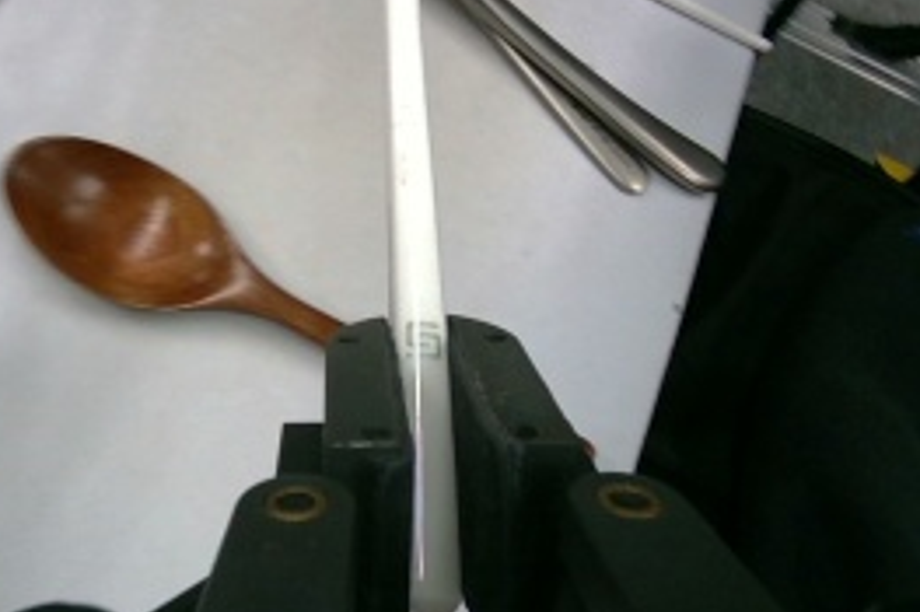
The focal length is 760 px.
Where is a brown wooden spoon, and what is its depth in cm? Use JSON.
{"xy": [120, 222], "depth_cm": 20.5}
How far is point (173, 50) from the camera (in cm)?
24.2
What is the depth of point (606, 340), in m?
0.243
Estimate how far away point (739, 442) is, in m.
0.288
